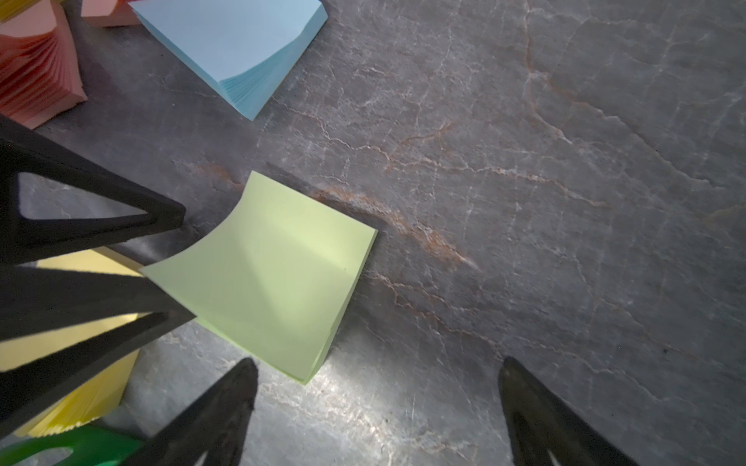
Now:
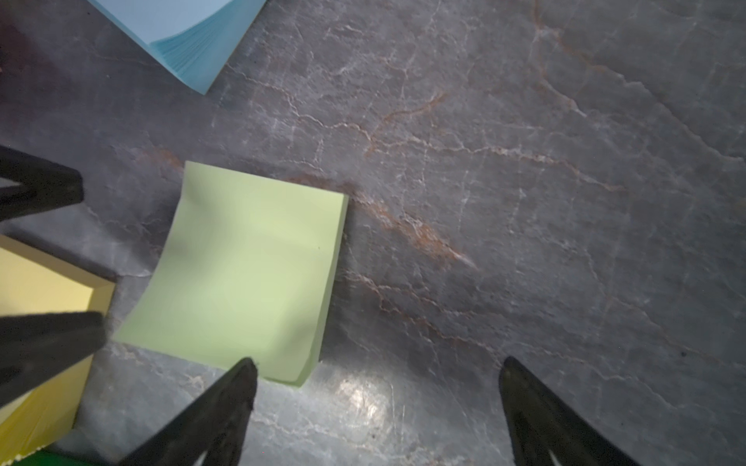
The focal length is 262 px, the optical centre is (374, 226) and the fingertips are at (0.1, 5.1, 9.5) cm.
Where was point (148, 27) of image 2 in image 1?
[218, 69]
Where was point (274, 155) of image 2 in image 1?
[308, 171]
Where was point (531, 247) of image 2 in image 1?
[527, 253]
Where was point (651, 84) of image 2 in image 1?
[626, 117]
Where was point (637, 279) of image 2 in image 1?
[621, 282]
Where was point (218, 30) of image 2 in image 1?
[269, 71]
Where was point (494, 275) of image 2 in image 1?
[495, 276]
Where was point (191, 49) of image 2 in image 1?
[247, 86]
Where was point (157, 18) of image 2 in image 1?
[225, 62]
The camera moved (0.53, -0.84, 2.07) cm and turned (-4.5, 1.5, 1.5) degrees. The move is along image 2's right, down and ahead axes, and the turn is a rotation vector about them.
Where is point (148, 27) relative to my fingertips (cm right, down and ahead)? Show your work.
Match in image 1: (218, 69)
Lens distortion: small
Corrected for the turn = (218, 69) rotated by (4.5, -1.5, -1.5) degrees = (195, 41)
Shift in x = 195 − 148 = 47 px
Pixels from centre = 195 − 374 = -179 px
Depth = (focal length × move right − pixels from centre × move ahead) / shift = (262 × 0.53 − (-179) × 2.07) / 47 = (138.86 − (-370.53)) / 47 = 509.39 / 47 = 10.8 cm
Right of the camera ≈ -9.4 cm
Down from the camera ≈ -7.7 cm
From the fingertips = (right, down, depth) − fingertips = (-9.4, -7.7, 10.8) − (0.1, 5.1, 9.5) = (-9.5, -12.8, 1.3) cm
Between the fingers? no
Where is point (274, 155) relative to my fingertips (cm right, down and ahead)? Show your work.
Match in image 1: (308, 171)
Lens distortion: small
Corrected for the turn = (308, 171) rotated by (4.5, -1.5, -1.5) degrees = (298, 151)
Shift in x = 298 − 274 = 24 px
Pixels from centre = 298 − 374 = -76 px
Depth = (focal length × move right − pixels from centre × move ahead) / shift = (262 × 0.53 − (-76) × 2.07) / 24 = (138.86 − (-157.32)) / 24 = 296.18 / 24 = 12.3 cm
Right of the camera ≈ -4.7 cm
Down from the camera ≈ -3.1 cm
From the fingertips = (right, down, depth) − fingertips = (-4.7, -3.1, 12.3) − (0.1, 5.1, 9.5) = (-4.8, -8.2, 2.8) cm
Between the fingers? no
